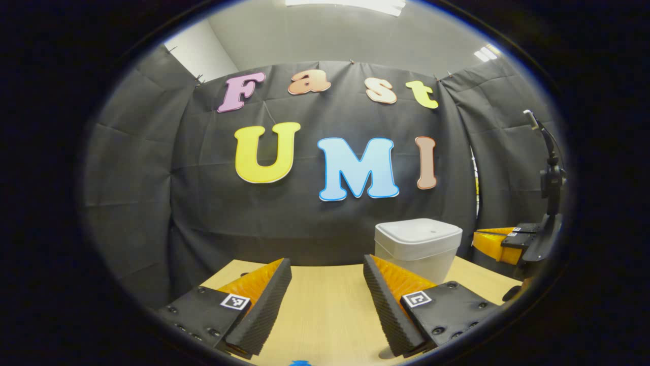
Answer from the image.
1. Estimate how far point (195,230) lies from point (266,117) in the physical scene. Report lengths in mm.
654 mm
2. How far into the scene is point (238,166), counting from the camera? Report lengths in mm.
554 mm
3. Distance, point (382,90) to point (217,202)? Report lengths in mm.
904 mm
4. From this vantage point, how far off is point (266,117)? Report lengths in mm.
572 mm
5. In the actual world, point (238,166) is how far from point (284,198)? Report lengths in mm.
229 mm
